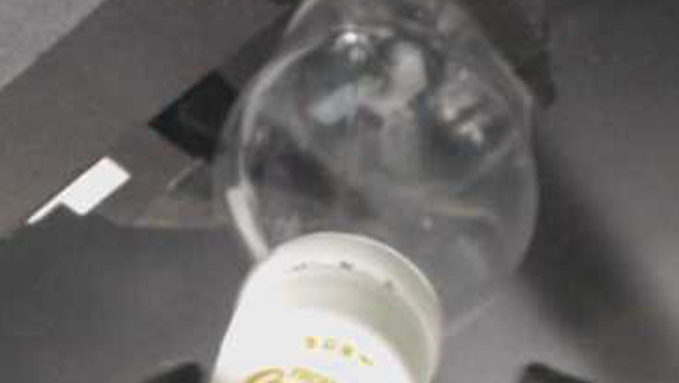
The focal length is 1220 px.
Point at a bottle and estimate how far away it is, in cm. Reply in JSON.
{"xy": [377, 181], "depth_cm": 21.2}
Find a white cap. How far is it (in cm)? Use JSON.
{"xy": [331, 346], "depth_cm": 16.2}
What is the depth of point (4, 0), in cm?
14.1
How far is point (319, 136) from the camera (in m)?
0.22
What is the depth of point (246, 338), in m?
0.17
